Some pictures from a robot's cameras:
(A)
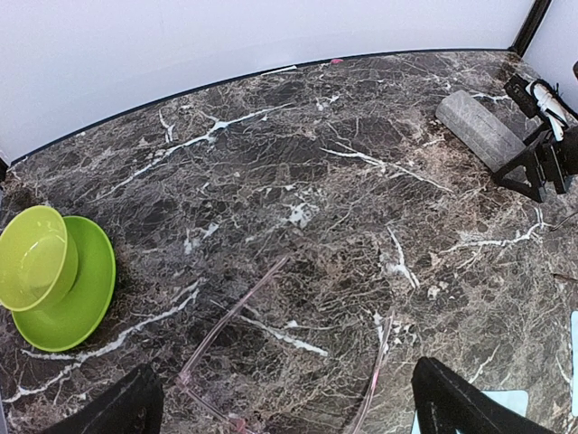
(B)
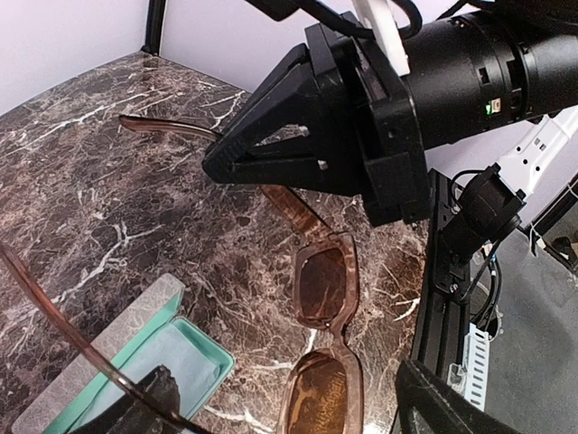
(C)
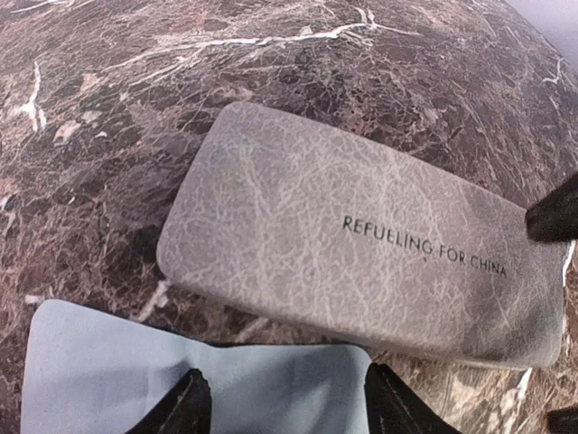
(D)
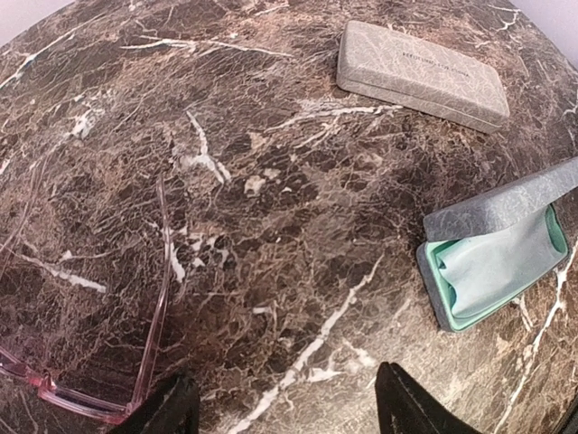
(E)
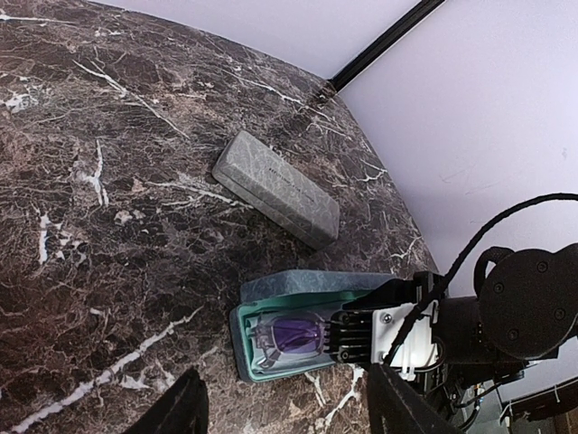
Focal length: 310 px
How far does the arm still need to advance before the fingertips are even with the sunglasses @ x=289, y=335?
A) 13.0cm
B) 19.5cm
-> A)
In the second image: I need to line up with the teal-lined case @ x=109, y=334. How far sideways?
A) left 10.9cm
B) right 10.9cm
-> A)
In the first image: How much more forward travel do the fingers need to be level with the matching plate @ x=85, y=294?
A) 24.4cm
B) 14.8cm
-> B)
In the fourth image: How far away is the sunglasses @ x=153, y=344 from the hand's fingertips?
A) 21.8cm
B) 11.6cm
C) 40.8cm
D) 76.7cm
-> B)
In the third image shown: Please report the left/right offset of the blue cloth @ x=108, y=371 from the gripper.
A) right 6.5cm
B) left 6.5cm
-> B)
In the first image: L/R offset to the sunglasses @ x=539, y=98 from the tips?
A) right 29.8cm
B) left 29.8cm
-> A)
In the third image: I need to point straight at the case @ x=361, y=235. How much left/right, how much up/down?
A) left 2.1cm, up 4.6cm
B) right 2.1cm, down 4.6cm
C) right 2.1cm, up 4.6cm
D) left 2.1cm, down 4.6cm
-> C)
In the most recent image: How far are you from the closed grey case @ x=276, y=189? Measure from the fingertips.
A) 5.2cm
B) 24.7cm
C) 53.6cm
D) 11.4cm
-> B)
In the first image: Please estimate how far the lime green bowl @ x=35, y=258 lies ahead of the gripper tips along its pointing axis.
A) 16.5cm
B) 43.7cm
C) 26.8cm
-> A)
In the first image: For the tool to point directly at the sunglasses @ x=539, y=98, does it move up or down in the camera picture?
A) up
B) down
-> A)
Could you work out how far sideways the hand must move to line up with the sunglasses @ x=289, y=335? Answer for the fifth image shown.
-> Right 0.4cm
